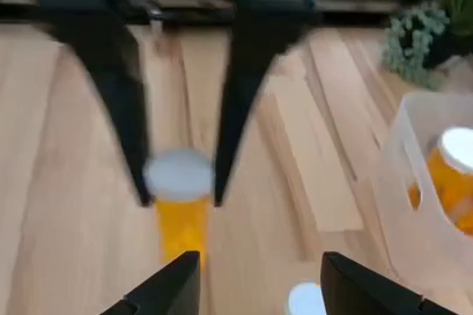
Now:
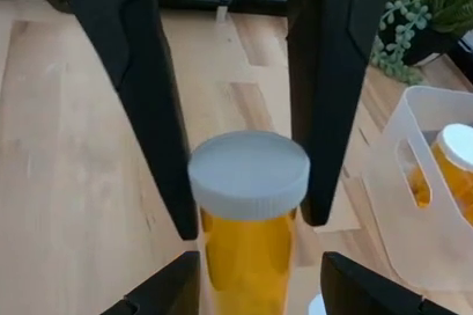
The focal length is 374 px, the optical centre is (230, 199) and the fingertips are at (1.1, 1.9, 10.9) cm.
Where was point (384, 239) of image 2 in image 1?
[386, 238]
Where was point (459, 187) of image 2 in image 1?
[458, 189]
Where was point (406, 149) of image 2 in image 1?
[403, 153]
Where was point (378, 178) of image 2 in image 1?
[383, 181]
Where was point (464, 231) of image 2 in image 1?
[447, 230]
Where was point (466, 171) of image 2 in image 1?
[465, 174]
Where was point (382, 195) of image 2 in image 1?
[386, 197]
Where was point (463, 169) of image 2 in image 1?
[461, 172]
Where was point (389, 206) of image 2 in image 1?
[391, 208]
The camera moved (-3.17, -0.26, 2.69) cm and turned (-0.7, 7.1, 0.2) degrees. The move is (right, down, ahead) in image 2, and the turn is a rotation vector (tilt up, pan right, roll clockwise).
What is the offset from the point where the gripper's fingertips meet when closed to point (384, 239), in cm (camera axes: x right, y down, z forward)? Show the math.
In image 1: (386, 238)
Lens distortion: small
Without the rotation = (386, 238) rotated by (0.7, -7.1, -0.2) degrees = (334, 231)
Shift in x = 334 - 384 = -50 px
Pixels from centre = 334 - 230 = 104 px
Depth = (focal length * move right - pixels from centre * move ahead) / shift = (374 * (-3.17) - 104 * 2.69) / (-50) = (-1185.58 - 279.76) / (-50) = -1465.34 / (-50) = 29.3 cm
Right of the camera = (x - centre x) * depth / focal length = (384 - 230) * 29.3 / 374 = 12.1 cm
Down from the camera = (y - centre y) * depth / focal length = (239 - 199) * 29.3 / 374 = 3.1 cm
Offset = (right, down, depth) - fingertips = (12.1, 3.1, 29.3) - (1.1, 1.9, 10.9) = (11.0, 1.2, 18.4) cm
Between the fingers? no
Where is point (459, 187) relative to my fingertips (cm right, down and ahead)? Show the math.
In image 1: (458, 189)
Lens distortion: small
Without the rotation = (458, 189) rotated by (0.7, -7.1, -0.2) degrees = (399, 185)
Shift in x = 399 - 459 = -60 px
Pixels from centre = 399 - 230 = 169 px
Depth = (focal length * move right - pixels from centre * move ahead) / shift = (374 * (-3.17) - 169 * 2.69) / (-60) = (-1185.58 - 454.61) / (-60) = -1640.19 / (-60) = 27.3 cm
Right of the camera ~ 16.9 cm
Down from the camera ~ -0.9 cm
Offset = (right, down, depth) - fingertips = (16.9, -0.9, 27.3) - (1.1, 1.9, 10.9) = (15.8, -2.8, 16.4) cm
Between the fingers? no
